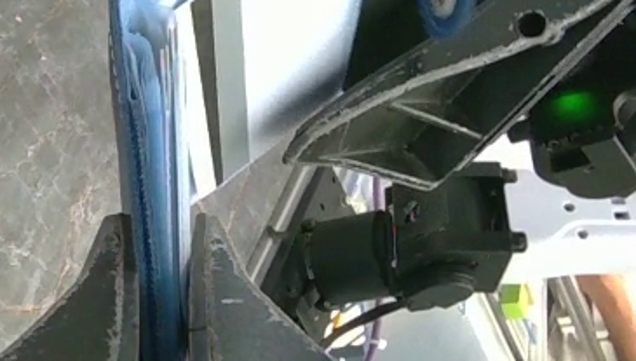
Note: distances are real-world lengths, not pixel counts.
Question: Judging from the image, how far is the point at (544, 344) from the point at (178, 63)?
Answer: 114.7 cm

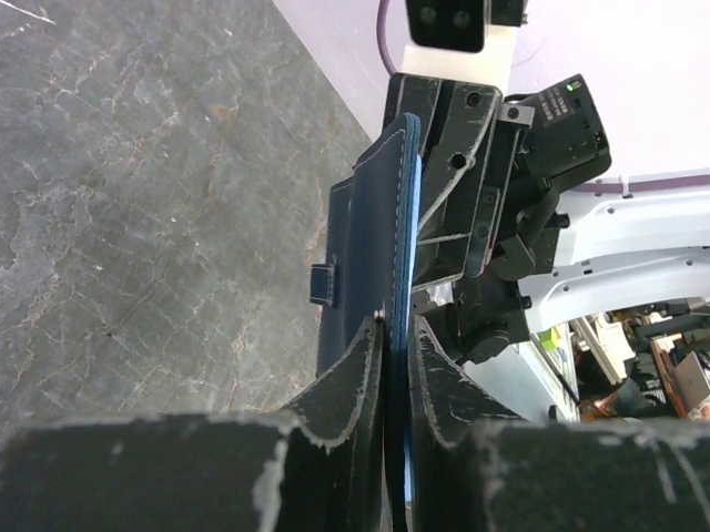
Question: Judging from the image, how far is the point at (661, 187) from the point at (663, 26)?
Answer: 33.4 cm

